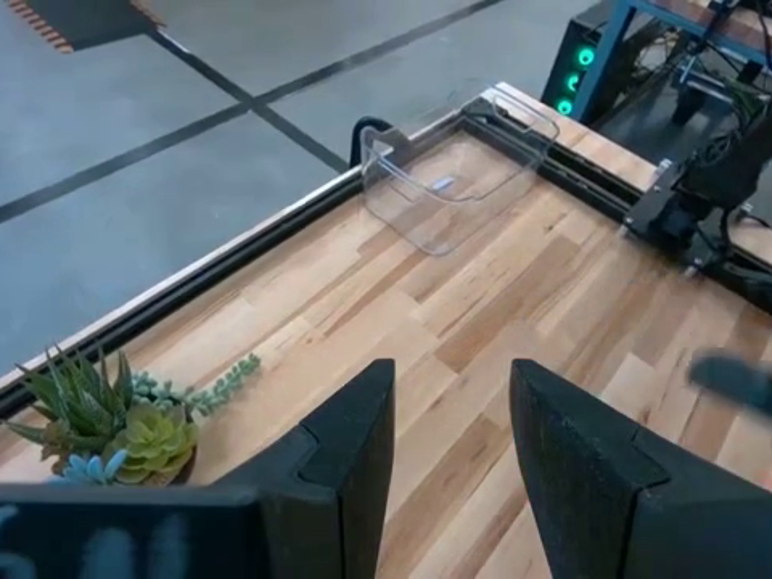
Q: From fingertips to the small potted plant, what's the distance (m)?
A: 0.389 m.
